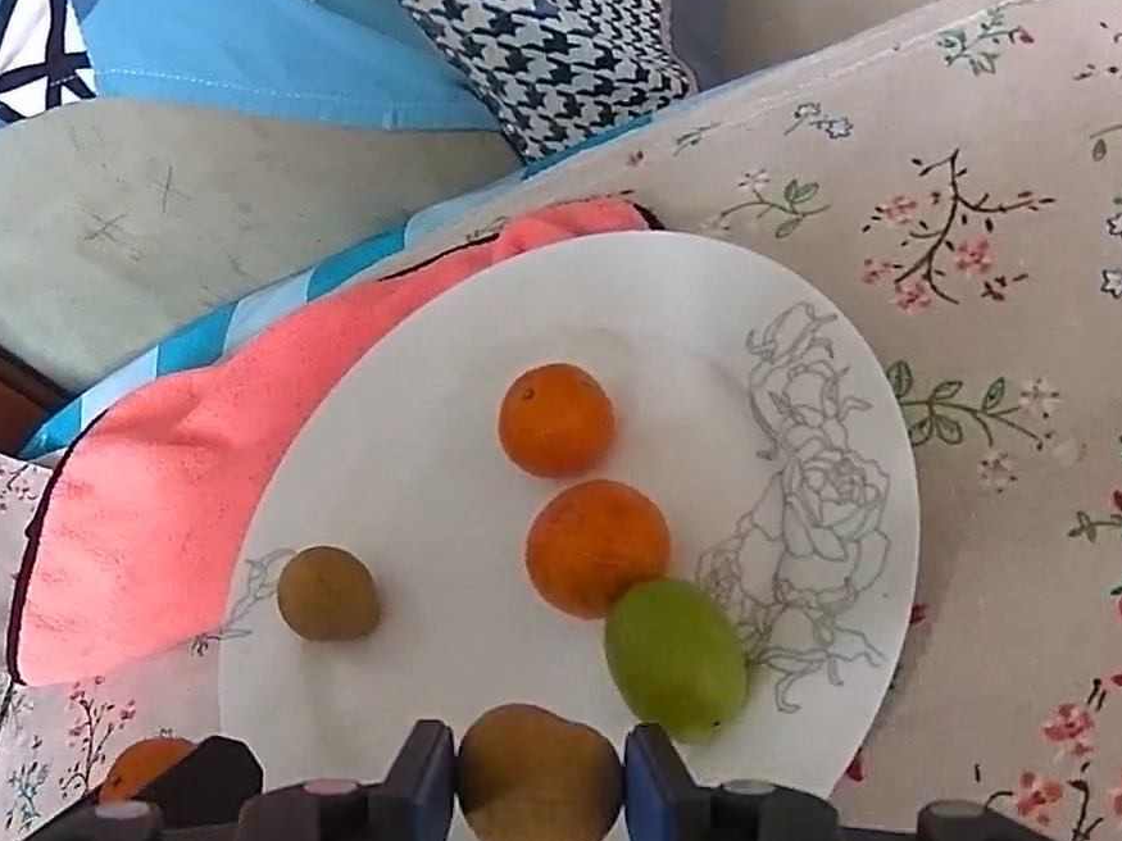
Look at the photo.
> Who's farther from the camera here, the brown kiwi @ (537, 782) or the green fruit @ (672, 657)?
green fruit
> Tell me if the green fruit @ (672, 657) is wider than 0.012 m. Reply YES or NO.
YES
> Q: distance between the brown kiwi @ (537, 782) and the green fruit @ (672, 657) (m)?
0.067
